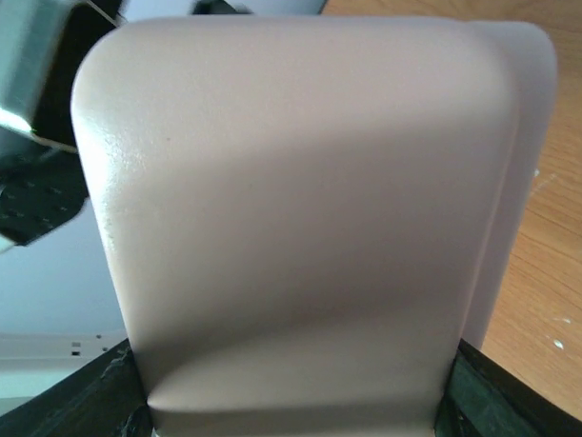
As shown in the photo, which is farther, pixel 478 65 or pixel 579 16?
pixel 579 16

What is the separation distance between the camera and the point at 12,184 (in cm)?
20.8

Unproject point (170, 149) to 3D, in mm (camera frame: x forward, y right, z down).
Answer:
(57, -19, -11)

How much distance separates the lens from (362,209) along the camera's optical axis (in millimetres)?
62

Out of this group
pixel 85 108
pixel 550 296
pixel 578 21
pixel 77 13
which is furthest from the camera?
pixel 578 21

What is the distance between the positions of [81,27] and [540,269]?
33.0 cm

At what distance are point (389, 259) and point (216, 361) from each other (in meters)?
0.040

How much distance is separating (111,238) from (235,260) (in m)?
0.021

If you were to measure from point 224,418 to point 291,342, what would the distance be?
2.7 centimetres

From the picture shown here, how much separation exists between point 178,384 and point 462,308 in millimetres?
60

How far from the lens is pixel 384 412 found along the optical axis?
0.084 meters

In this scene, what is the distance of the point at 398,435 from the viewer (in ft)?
0.289

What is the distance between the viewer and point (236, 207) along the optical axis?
0.061m

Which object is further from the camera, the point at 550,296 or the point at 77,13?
the point at 550,296

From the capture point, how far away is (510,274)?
305mm

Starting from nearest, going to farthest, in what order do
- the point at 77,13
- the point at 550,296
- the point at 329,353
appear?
the point at 329,353
the point at 77,13
the point at 550,296

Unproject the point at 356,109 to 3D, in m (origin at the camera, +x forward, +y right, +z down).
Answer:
(0.056, 0.010, -0.016)

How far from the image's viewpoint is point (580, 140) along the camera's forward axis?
0.292m

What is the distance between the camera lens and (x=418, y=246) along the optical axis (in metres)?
0.066

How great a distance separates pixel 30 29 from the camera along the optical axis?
0.344 feet

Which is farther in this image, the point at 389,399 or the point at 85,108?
the point at 389,399

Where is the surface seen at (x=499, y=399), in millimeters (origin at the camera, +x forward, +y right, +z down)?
(65, 37, 32)
